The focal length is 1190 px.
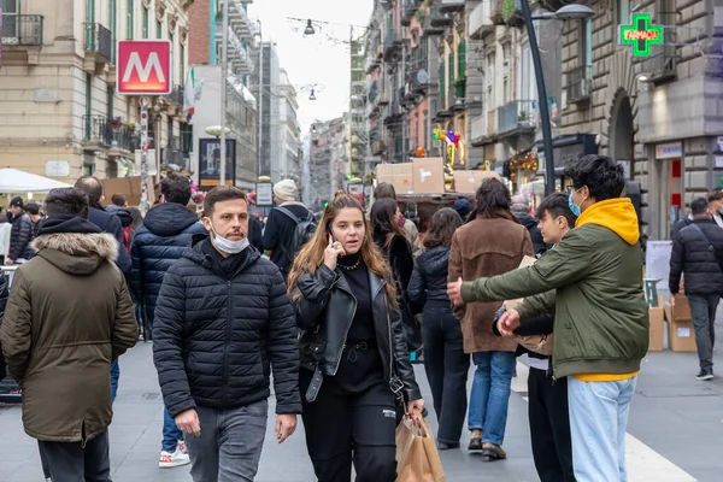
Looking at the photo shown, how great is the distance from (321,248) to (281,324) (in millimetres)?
631

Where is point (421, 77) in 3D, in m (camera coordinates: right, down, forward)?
(3.12, -8.54, 62.34)

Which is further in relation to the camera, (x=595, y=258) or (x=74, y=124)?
(x=74, y=124)

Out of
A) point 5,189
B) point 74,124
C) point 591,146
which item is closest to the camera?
point 5,189

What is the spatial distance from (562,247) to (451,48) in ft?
167

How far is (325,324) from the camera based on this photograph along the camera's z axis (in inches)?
225

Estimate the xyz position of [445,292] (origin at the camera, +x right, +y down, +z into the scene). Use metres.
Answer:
(0.61, 0.37, 8.66)

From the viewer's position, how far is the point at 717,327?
54.6 feet

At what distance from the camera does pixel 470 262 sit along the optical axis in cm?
821

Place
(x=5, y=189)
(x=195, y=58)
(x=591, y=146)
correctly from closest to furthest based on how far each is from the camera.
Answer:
(x=5, y=189) < (x=591, y=146) < (x=195, y=58)

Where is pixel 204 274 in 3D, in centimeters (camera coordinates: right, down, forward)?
(-70, 15, 530)

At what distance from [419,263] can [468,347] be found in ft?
2.85

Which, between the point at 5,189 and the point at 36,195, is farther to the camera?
the point at 36,195

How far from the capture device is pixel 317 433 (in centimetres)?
575

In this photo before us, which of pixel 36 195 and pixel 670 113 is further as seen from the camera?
pixel 36 195

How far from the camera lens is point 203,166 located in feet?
144

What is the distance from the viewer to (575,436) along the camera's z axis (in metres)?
5.51

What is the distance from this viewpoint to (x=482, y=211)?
8.27 meters

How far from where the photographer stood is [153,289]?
26.5ft

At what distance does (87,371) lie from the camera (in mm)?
5570

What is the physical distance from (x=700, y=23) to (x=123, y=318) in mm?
18862

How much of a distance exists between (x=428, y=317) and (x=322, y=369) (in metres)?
3.18

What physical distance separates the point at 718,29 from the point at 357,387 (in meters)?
18.2
